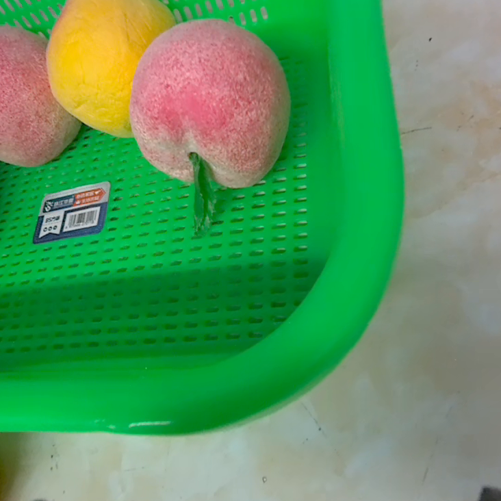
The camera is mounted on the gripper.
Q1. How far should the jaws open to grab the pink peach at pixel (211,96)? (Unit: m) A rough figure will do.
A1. approx. 0.07 m

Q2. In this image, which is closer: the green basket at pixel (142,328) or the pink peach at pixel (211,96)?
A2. the pink peach

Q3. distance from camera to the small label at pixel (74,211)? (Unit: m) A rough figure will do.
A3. approx. 0.30 m

